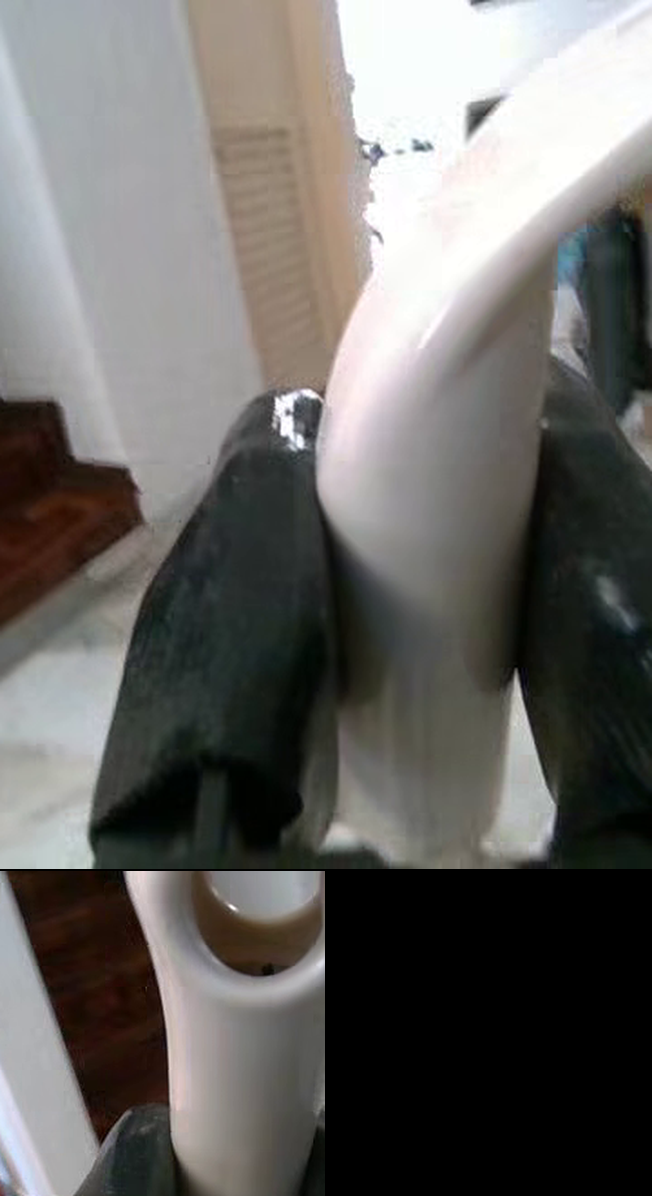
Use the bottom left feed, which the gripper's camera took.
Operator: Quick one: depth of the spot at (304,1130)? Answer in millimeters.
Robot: Depth: 70 millimeters.
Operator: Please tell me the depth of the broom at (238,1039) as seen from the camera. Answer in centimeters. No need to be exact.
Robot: I'd estimate 6 centimeters.
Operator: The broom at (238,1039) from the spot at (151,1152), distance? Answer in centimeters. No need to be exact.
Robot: ~2 centimeters
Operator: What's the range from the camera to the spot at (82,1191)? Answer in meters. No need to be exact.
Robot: The depth is 0.07 meters.
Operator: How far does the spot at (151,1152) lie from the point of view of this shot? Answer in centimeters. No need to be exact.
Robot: It's about 7 centimeters away.
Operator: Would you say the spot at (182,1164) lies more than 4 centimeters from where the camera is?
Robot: yes
